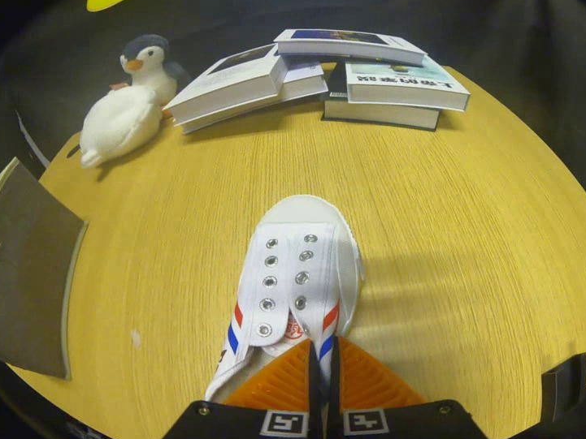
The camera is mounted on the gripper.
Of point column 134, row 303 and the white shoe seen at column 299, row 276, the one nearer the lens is the white shoe seen at column 299, row 276.
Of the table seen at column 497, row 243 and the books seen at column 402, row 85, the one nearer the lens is the table.
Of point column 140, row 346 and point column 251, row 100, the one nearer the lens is point column 140, row 346.
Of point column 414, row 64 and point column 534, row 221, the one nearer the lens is point column 534, row 221.
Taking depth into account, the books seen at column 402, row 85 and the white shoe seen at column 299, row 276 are 29.4 centimeters apart.
